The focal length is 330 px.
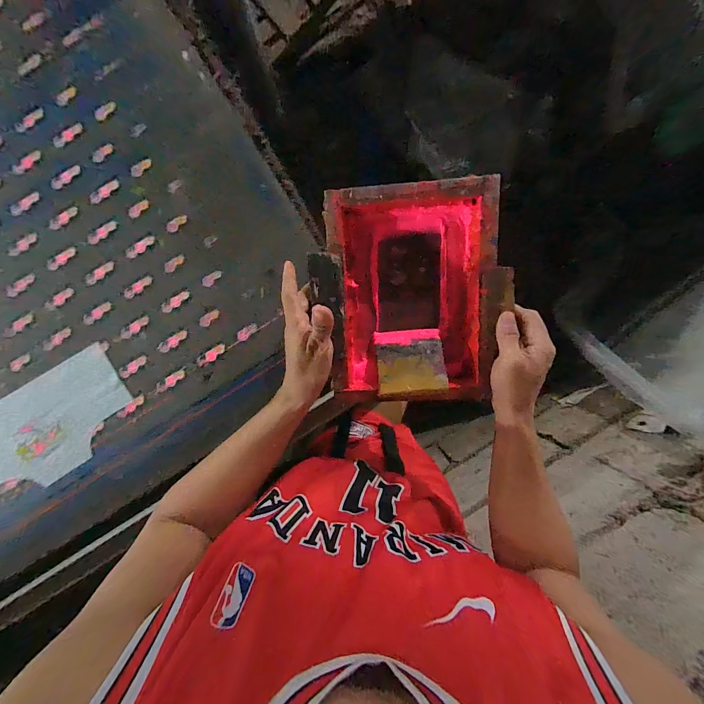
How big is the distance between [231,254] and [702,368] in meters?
0.951

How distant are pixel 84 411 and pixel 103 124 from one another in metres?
0.458

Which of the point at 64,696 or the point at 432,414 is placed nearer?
the point at 64,696

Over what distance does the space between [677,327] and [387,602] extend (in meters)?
0.994

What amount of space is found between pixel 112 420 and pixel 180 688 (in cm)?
46.0

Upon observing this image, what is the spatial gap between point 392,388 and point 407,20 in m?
1.825

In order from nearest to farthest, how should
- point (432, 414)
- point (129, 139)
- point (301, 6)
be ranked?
point (129, 139) < point (432, 414) < point (301, 6)

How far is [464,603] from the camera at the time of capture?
244 millimetres

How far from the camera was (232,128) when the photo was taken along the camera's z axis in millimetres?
518

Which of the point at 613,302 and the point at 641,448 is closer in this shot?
the point at 641,448

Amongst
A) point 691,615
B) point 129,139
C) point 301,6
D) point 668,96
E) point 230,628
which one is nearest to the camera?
point 230,628

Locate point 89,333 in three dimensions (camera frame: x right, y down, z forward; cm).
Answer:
(-41.6, -2.9, 52.1)

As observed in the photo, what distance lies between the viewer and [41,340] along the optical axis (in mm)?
517

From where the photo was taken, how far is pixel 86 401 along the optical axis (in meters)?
0.522

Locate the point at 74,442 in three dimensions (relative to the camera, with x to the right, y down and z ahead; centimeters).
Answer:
(-44.2, 14.4, 52.2)

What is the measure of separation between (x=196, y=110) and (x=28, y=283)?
0.380 metres

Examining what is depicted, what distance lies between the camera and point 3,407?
1.710ft

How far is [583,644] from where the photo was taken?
22.6 centimetres

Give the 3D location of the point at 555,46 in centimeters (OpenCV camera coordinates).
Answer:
(74.8, -112.4, 120.6)

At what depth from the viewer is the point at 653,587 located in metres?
0.424

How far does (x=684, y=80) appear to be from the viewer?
689 mm

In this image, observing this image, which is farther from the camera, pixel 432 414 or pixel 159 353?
pixel 432 414

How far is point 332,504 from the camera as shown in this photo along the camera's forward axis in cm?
38.3
